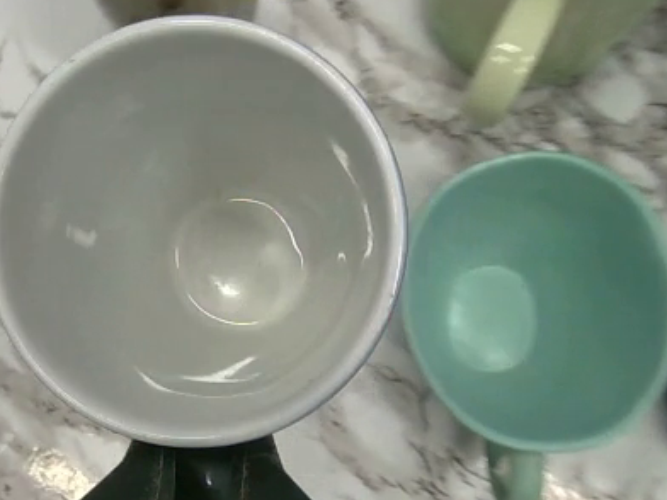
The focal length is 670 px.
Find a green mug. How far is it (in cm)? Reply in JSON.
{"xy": [541, 295], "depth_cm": 25.5}
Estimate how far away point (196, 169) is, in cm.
13.3
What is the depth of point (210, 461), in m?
0.111
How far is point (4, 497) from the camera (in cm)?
27.4
